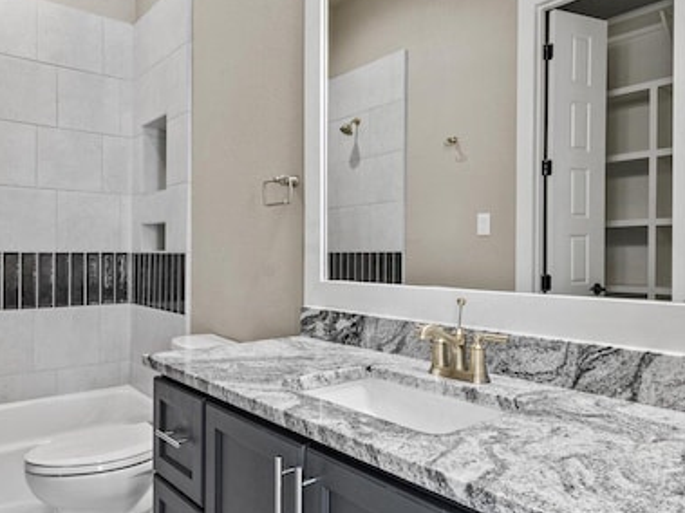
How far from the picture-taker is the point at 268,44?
2.15 metres

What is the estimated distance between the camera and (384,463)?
84 centimetres

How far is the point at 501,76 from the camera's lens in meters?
1.36

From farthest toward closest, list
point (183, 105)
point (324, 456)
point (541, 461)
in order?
point (183, 105)
point (324, 456)
point (541, 461)

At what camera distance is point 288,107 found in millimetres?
2061

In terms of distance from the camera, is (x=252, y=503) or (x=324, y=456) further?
(x=252, y=503)

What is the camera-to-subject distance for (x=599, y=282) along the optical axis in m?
1.17

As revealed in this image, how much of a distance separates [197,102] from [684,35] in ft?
6.69

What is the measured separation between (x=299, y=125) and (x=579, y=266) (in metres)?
1.13

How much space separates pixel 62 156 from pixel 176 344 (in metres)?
1.32

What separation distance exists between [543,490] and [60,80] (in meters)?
3.08

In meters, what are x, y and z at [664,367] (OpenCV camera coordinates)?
(0.56, 0.19, 1.04)

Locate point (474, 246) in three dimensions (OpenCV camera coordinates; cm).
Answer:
(32, -3, 143)

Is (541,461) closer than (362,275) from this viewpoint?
Yes

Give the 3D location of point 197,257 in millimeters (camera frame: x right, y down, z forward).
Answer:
(-658, 3, 2619)

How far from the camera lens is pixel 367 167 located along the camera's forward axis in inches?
68.0

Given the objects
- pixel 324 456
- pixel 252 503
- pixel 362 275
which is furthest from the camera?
pixel 362 275

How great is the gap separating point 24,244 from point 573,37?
2682mm

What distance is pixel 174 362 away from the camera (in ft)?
4.79

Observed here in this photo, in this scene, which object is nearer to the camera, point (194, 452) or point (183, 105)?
point (194, 452)

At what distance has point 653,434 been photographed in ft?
2.95

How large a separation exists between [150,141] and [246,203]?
44.8 inches

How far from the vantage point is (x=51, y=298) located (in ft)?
9.72
